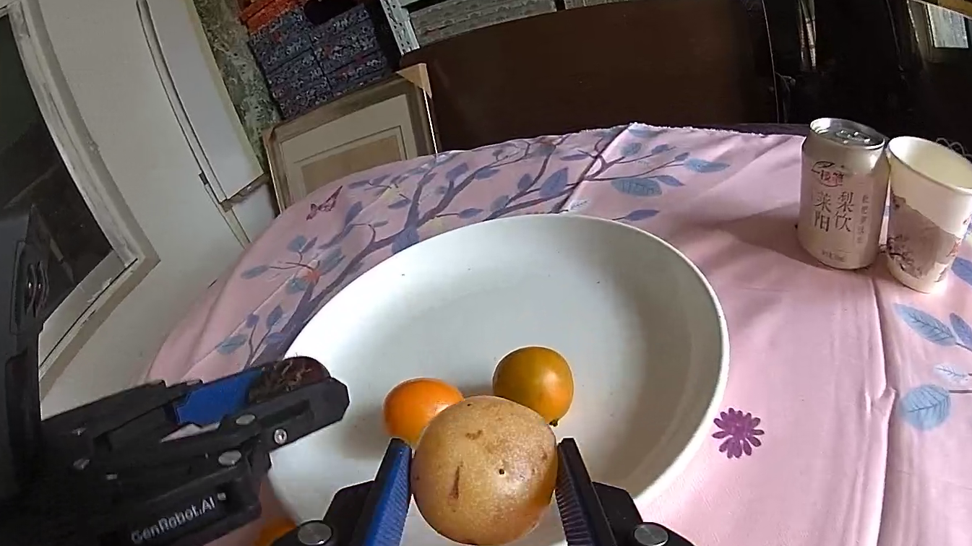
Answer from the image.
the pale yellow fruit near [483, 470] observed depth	10.4 cm
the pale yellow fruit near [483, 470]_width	3.7 cm
